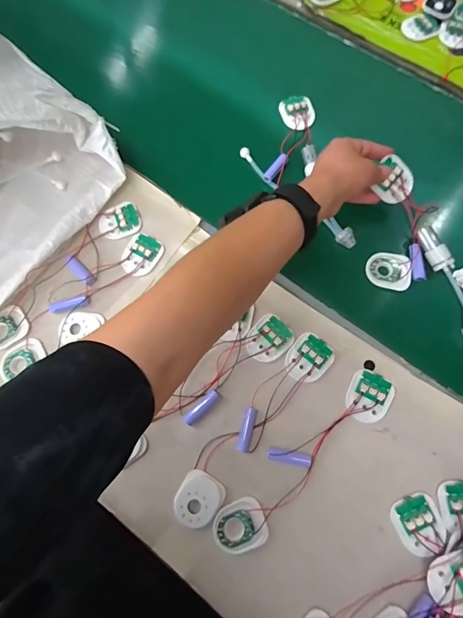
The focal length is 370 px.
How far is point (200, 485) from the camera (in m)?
0.42
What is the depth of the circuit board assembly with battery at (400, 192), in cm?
49.2
